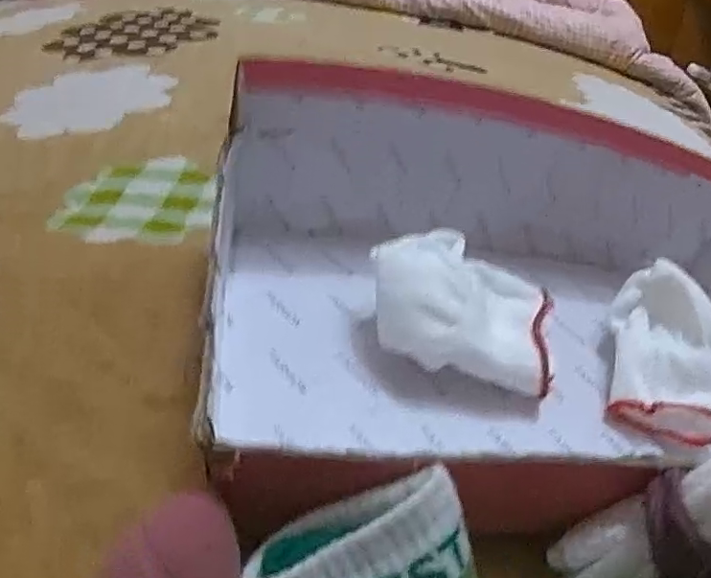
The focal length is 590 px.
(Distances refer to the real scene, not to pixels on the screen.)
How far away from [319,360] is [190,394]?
0.051 meters

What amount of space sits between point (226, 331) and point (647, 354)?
0.180 metres

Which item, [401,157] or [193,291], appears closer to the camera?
[193,291]

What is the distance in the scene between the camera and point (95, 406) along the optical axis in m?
0.196

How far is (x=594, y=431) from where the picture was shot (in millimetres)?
223

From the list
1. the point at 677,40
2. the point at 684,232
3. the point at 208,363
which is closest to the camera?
the point at 208,363

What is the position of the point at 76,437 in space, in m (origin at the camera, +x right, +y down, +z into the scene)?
(-0.098, 0.048, 0.184)

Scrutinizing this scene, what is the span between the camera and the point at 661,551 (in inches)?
5.39

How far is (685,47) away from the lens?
185.0 cm

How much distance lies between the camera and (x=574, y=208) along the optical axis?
0.981 feet

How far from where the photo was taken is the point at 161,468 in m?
0.182

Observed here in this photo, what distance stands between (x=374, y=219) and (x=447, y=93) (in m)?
0.076

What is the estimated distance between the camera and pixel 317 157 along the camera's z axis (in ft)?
0.891

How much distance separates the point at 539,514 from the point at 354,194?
17.5 centimetres

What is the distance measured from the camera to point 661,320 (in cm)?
24.5

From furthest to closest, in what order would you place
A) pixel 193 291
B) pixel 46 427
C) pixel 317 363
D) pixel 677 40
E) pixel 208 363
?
1. pixel 677 40
2. pixel 193 291
3. pixel 317 363
4. pixel 46 427
5. pixel 208 363

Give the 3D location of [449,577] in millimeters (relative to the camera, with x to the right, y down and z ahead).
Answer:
(25, 71, 133)

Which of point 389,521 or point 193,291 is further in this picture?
point 193,291

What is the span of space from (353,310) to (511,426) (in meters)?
0.082

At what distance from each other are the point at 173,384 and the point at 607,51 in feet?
3.478

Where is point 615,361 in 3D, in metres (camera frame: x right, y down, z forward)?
(0.113, 0.026, 0.237)

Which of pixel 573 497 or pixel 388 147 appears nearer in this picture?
pixel 573 497

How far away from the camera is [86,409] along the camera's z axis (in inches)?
7.64
